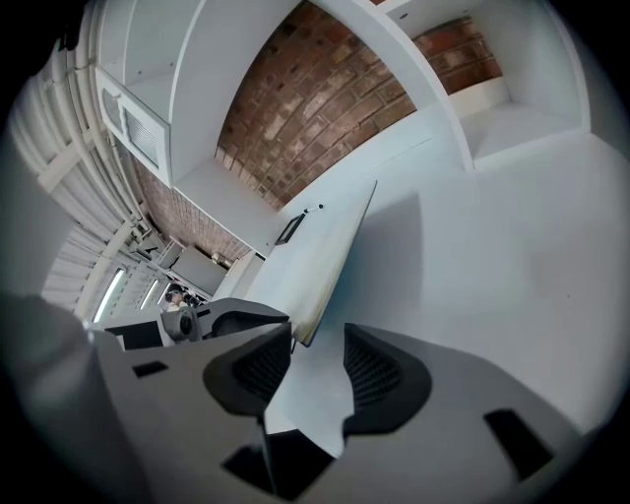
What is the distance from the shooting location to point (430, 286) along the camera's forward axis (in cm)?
13.1

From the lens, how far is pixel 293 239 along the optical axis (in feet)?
1.799

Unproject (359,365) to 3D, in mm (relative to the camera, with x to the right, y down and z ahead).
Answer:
(26, 69, 76)

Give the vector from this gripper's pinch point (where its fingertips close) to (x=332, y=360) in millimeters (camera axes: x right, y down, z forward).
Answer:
(25, 80, 52)

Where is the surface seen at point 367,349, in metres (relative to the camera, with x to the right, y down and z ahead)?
(0.027, 0.053, 0.069)

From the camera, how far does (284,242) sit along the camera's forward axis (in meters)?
0.589

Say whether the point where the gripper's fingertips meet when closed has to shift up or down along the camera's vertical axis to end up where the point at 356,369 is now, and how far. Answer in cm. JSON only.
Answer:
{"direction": "down", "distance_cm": 2.2}

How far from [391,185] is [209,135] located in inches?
26.38

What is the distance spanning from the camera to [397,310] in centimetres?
14.2

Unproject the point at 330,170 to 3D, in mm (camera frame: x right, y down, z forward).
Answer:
(45, -289, 484)

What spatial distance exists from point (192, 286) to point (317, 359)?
2549 mm

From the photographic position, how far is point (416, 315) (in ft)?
0.410

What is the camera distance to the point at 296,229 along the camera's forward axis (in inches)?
23.57

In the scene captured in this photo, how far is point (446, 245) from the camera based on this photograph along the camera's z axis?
0.459ft

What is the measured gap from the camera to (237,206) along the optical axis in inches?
24.10

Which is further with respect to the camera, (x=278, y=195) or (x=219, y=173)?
(x=278, y=195)

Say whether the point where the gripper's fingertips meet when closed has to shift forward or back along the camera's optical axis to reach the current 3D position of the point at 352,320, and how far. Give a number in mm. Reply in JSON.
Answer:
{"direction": "forward", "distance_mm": 68}

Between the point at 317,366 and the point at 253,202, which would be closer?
the point at 317,366

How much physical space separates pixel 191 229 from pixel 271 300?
2.089m

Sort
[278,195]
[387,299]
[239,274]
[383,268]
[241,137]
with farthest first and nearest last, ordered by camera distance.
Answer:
1. [239,274]
2. [278,195]
3. [241,137]
4. [383,268]
5. [387,299]

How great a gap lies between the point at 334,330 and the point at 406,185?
0.294 m

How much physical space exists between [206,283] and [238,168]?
7.231 feet

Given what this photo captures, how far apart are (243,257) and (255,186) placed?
1002 millimetres

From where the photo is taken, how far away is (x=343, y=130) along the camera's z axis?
0.418 metres

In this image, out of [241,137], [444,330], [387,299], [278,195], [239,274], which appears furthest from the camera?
[239,274]

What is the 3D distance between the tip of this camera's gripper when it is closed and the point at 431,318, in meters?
0.115

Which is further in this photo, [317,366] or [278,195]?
[278,195]
